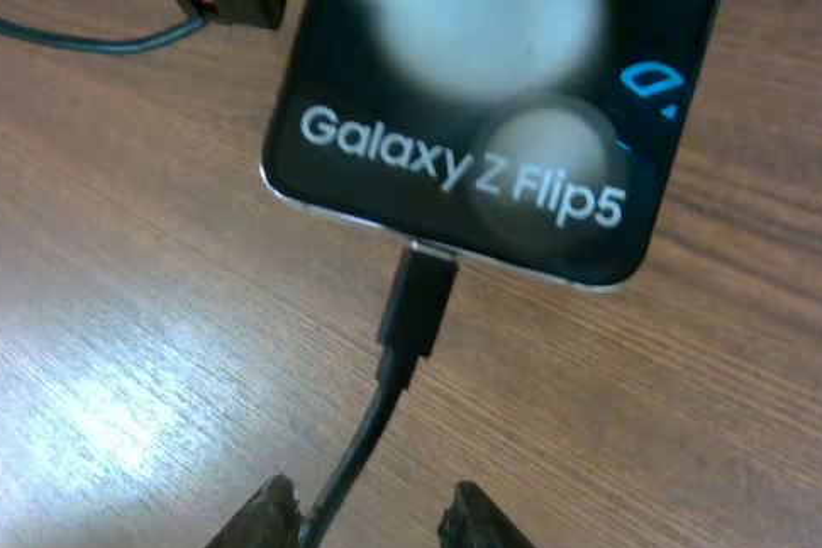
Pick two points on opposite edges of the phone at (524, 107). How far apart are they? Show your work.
Real size ≈ 7.1 cm
Opposite edges: (295, 42), (675, 150)
Apparent size = √((675 - 295)² + (150 - 42)²) = 395 px
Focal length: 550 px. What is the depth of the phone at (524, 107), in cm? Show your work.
Depth = focal length × real size / apparent size = 550 × 7.1 / 395 = 9.9 cm
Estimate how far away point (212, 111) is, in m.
0.27
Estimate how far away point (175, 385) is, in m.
0.26
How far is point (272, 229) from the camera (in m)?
0.24
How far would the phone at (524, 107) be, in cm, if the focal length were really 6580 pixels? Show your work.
Depth = focal length × real size / apparent size = 6580 × 7.1 / 395 = 118.3 cm
